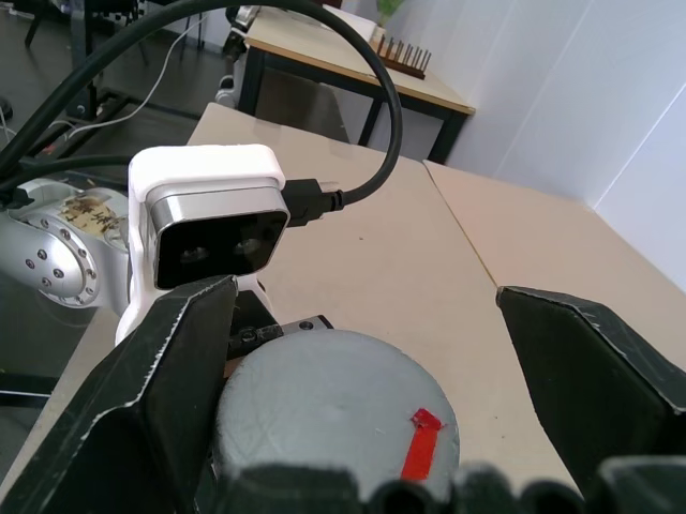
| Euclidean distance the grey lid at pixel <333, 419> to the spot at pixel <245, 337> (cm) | 9 |
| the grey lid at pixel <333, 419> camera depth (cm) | 7 |
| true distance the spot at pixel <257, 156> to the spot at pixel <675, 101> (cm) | 96 |
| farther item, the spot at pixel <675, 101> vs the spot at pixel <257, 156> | spot at pixel <675, 101> |
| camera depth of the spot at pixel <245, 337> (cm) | 16 |
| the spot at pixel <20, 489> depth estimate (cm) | 5 |
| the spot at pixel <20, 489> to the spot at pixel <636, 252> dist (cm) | 94 |
